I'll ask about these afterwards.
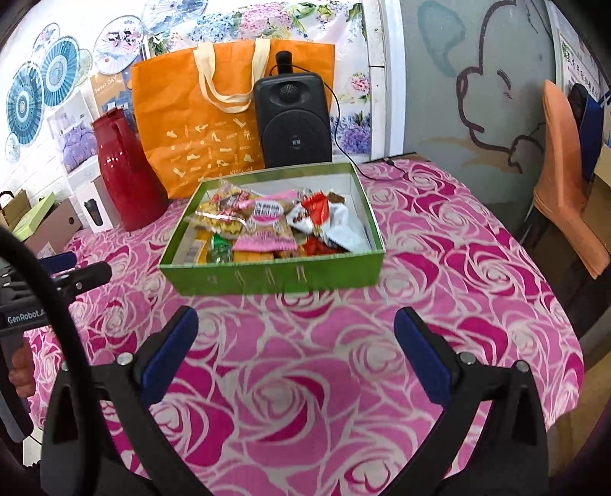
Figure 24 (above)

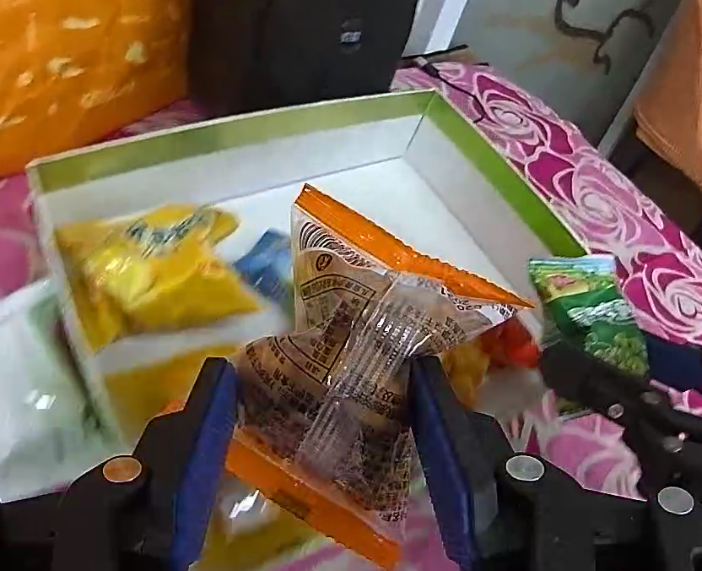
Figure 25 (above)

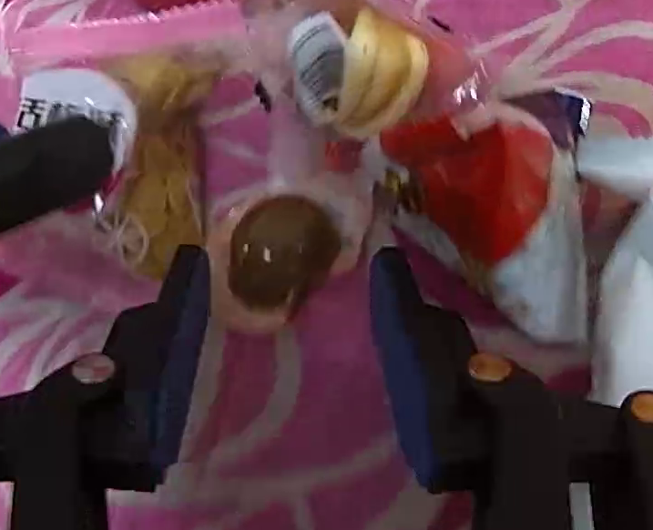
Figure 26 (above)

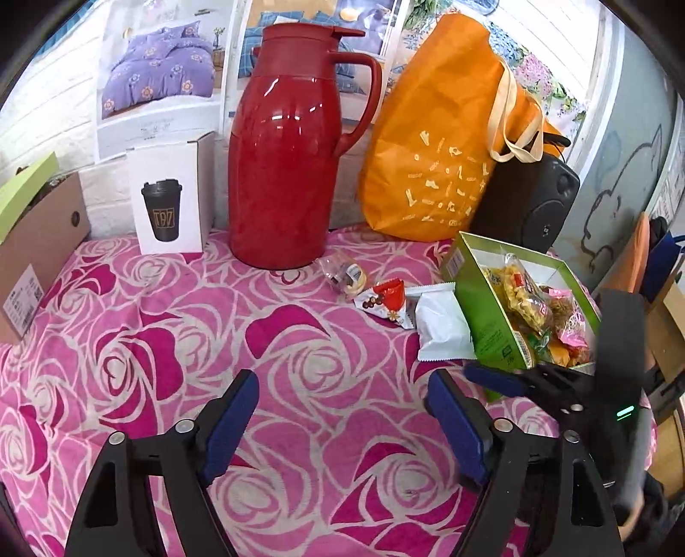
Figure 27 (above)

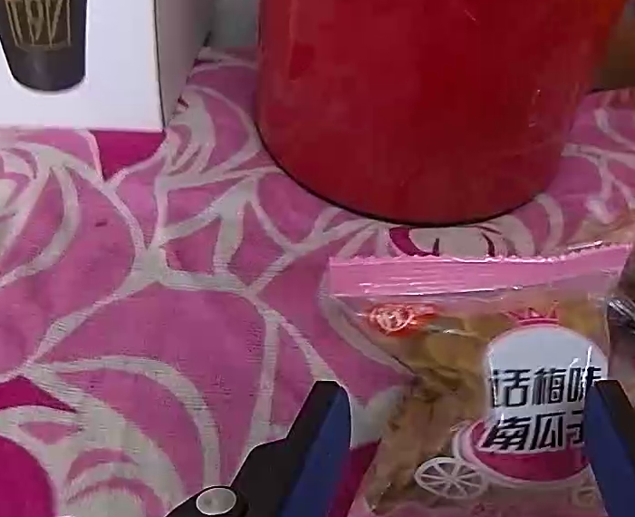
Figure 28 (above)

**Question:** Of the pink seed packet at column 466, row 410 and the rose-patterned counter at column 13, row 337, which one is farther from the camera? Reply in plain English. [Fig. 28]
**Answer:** It would be the rose-patterned counter.

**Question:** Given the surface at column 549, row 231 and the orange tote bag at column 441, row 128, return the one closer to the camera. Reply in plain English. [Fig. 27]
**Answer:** The orange tote bag at column 441, row 128 is closer.

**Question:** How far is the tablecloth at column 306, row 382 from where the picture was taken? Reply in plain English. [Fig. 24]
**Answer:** About 0.198 meters from the camera.

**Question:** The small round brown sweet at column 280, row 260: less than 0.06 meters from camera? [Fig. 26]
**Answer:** nope

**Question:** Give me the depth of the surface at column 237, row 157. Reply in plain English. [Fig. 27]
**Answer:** The camera is 0.235 meters from the surface at column 237, row 157.

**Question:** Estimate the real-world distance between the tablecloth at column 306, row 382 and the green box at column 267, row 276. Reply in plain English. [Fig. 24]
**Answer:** Best guess: 0.125 meters.

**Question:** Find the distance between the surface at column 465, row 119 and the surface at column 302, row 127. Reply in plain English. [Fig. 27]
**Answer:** approx 0.221 meters

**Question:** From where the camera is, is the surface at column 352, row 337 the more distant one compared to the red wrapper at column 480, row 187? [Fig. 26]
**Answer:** yep

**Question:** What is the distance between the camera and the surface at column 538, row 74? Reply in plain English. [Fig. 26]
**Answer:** 0.143 meters, roughly.

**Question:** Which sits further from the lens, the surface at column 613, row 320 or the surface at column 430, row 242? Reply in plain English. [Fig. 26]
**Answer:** The surface at column 430, row 242.

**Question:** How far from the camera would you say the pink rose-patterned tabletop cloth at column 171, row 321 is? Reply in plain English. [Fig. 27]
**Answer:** Somewhere near 0.221 meters.

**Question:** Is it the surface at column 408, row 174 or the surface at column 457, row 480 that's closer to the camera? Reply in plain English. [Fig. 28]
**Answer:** The surface at column 457, row 480 is the nearer one.

